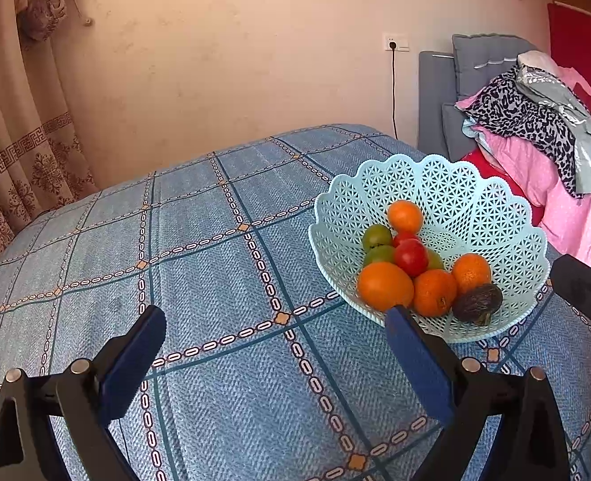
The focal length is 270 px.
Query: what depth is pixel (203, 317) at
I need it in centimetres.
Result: 22.5 cm.
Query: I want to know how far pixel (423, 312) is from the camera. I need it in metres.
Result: 0.187 m.
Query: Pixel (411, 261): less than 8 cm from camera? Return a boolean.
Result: False
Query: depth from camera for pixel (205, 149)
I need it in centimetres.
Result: 109.0 cm.
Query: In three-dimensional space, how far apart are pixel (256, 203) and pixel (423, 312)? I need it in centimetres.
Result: 24.0 cm.
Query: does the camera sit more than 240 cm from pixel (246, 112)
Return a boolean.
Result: False
